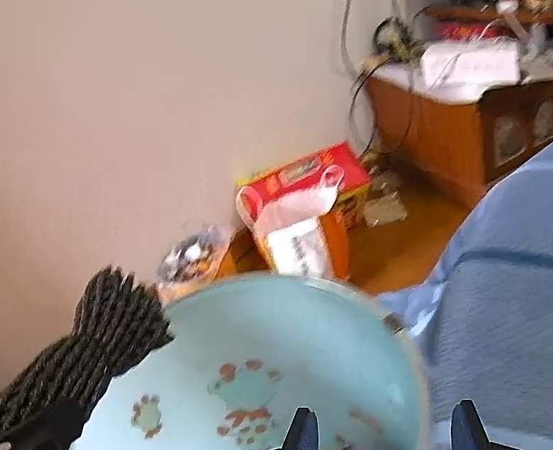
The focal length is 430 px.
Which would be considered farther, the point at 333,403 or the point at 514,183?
the point at 333,403

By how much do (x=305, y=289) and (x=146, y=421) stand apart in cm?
15.4

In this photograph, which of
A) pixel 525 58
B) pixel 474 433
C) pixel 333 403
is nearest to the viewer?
pixel 474 433

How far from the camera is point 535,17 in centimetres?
99.0

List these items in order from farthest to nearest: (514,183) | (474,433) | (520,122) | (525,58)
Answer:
(520,122)
(525,58)
(514,183)
(474,433)

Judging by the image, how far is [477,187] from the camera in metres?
1.15

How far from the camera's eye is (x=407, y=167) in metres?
1.40

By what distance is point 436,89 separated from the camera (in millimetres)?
1050

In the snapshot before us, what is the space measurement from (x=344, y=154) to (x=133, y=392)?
1.01 metres

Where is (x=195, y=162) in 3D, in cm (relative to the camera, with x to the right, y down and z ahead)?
(-24.3, -18.8, 127.6)

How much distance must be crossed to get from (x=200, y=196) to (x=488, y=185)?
842mm

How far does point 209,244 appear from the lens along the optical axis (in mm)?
1181

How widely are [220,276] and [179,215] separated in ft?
0.98

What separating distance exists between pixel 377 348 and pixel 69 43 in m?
1.15

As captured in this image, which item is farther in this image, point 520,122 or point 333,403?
point 520,122

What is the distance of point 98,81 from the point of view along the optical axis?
108.4 centimetres

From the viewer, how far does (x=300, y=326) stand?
28.5cm

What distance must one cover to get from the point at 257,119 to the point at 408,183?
0.55 metres

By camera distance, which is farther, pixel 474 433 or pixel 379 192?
pixel 379 192

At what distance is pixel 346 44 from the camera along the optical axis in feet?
4.29

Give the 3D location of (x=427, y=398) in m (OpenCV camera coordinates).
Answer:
(0.063, 0.073, 0.167)

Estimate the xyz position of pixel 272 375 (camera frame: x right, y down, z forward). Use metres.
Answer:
(-0.005, 0.115, 0.325)

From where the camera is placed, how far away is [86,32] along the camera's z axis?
3.338 ft
